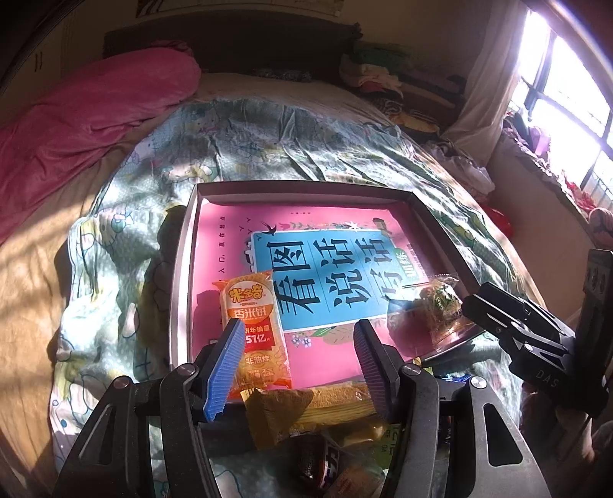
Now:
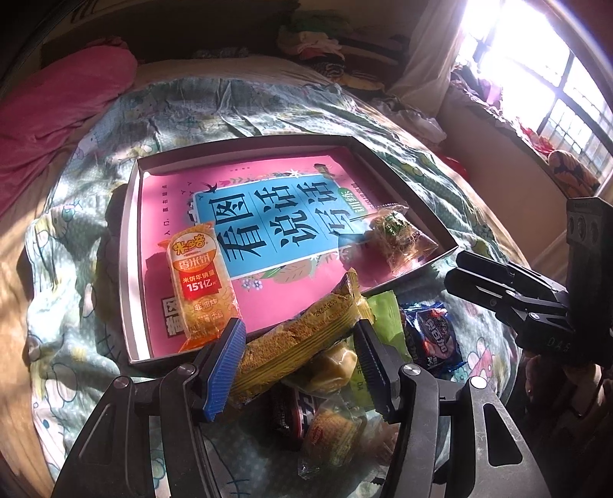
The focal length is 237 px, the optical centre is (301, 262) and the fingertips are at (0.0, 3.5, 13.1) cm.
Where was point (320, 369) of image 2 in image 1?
[354, 429]
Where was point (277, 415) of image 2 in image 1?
[304, 465]
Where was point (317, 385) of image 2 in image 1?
[349, 442]
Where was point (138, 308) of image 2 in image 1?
[183, 344]
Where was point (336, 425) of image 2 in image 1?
[363, 479]
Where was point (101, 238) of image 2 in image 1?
[151, 260]
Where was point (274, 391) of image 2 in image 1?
[306, 444]
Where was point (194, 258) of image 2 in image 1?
[250, 309]
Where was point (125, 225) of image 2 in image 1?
[180, 255]
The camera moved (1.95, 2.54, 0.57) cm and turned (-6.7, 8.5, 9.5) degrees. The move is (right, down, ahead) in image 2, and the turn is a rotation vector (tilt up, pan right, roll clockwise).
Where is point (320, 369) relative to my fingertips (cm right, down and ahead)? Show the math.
Match in image 1: (354, 429)
Lens distortion: too large to triangulate
Estimated depth: about 12.5 cm
Right of the camera: about 1.0 cm
Down from the camera: about 6.1 cm
From the fingertips = (right, down, depth) - fingertips = (1.0, 6.1, 12.5) - (0.0, 3.5, 13.1) = (1.0, 2.6, -0.6) cm
Between the fingers? no
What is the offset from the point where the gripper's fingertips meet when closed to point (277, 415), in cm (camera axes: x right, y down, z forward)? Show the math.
Match in image 1: (304, 465)
Lens distortion: too large to triangulate
Estimated depth: about 12.1 cm
Right of the camera: about -1.5 cm
Down from the camera: about 9.2 cm
From the fingertips = (right, down, depth) - fingertips = (-1.5, 9.2, 12.1) - (0.0, 3.5, 13.1) = (-1.5, 5.7, -1.0) cm
Between the fingers? no
